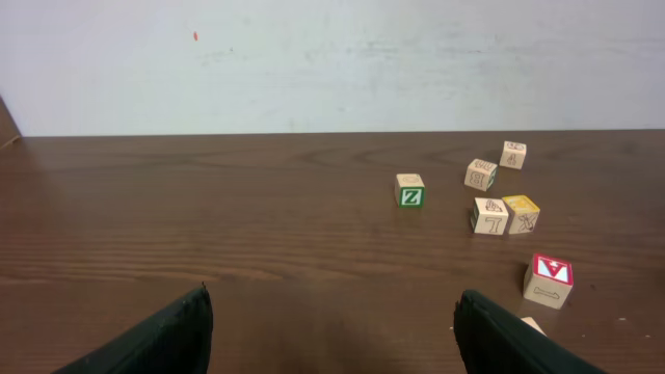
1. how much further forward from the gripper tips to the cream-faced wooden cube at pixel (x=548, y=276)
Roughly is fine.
Approx. 6 in
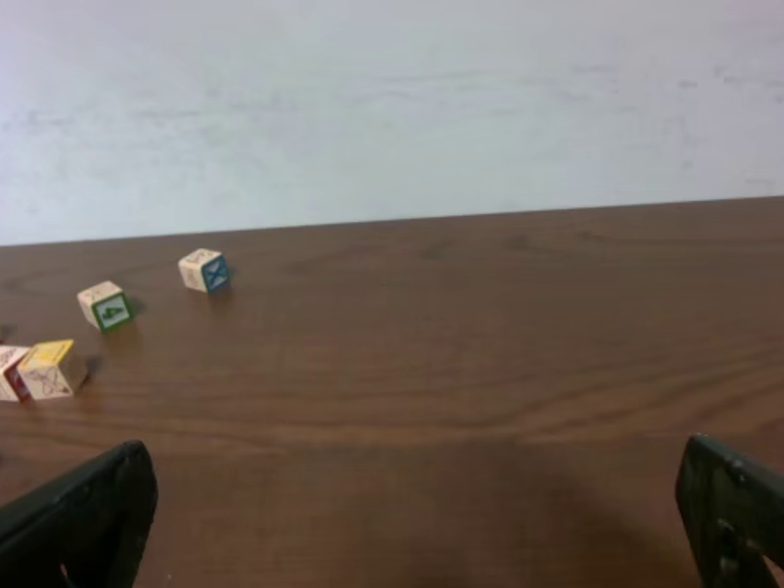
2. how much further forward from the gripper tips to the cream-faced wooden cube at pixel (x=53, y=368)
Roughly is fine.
Approx. 9 in
